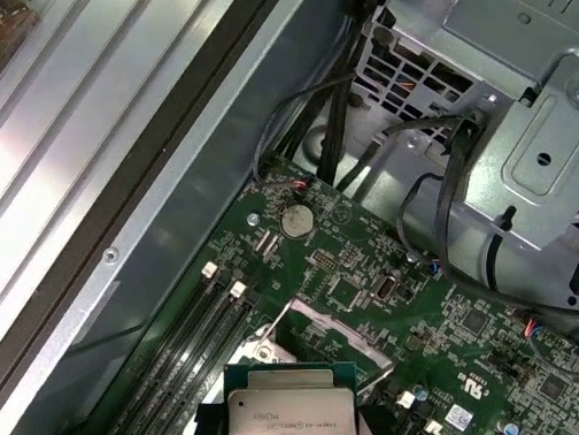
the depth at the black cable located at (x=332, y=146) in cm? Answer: 30
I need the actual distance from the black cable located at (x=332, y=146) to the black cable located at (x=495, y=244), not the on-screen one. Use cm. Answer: 12
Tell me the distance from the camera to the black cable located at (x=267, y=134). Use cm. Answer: 27
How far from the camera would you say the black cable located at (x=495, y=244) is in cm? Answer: 28
